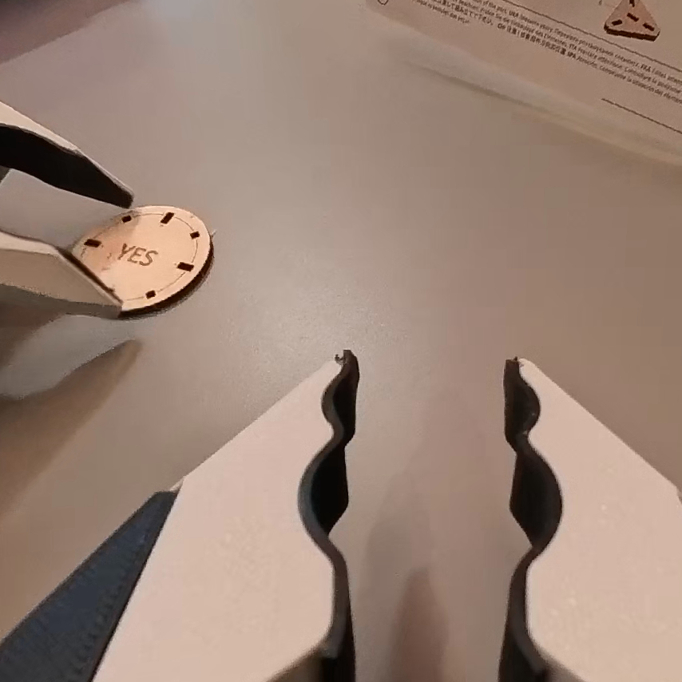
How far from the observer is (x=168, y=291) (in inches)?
9.54

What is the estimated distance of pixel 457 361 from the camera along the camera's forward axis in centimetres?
20.6

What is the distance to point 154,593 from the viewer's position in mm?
78

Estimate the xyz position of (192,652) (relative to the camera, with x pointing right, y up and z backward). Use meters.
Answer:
(-0.016, -0.035, -0.070)

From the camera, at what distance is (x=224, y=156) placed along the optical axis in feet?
0.954

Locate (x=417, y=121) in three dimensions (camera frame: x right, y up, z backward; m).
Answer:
(0.036, 0.090, -0.287)

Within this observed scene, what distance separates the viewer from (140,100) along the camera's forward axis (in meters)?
0.326

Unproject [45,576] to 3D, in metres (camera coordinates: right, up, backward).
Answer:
(-0.080, -0.067, -0.185)

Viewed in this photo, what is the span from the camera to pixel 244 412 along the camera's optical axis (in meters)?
0.208

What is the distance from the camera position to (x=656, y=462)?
171mm

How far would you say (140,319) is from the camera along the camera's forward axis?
0.789 feet

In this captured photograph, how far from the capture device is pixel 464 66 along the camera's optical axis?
30.6cm
